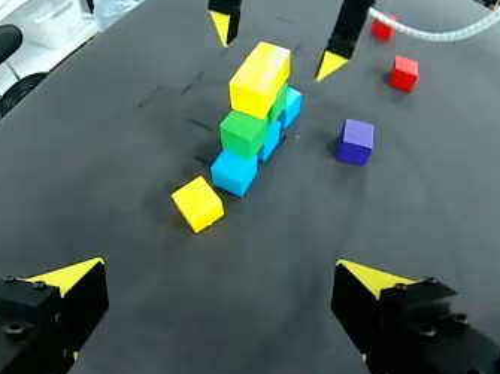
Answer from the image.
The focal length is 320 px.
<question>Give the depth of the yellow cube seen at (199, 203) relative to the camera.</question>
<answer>Looks like 25.1 centimeters.</answer>
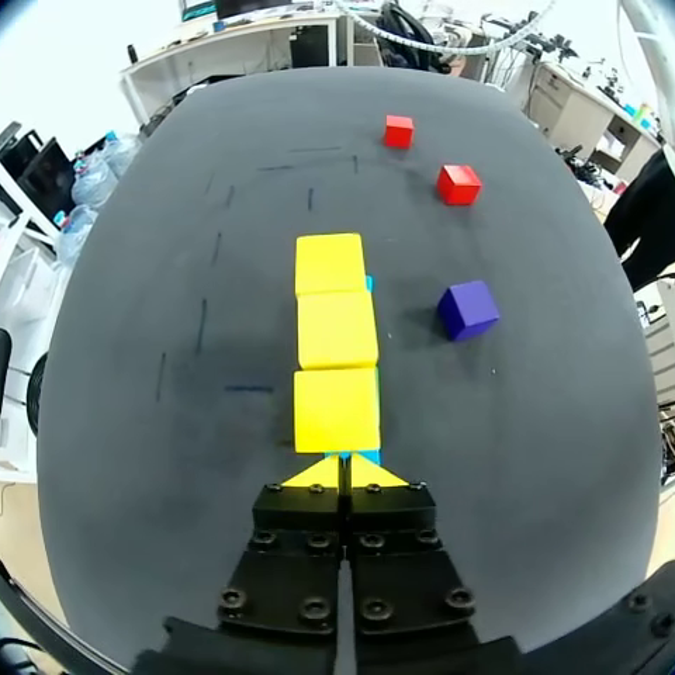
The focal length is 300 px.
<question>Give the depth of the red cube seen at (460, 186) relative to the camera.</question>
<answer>Looks like 23.1 centimeters.</answer>
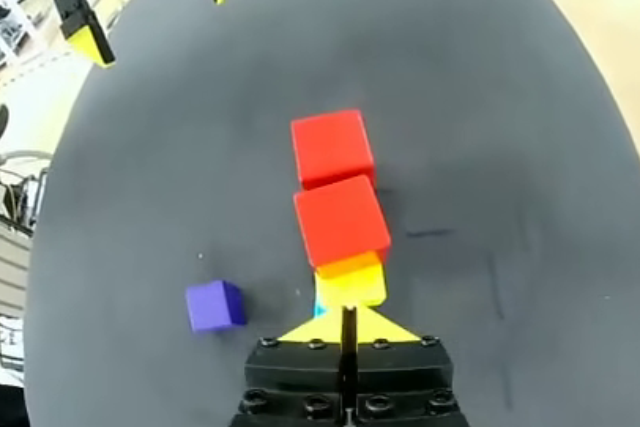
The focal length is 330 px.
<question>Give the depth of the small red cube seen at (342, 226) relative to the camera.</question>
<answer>Looks like 12.2 centimeters.</answer>
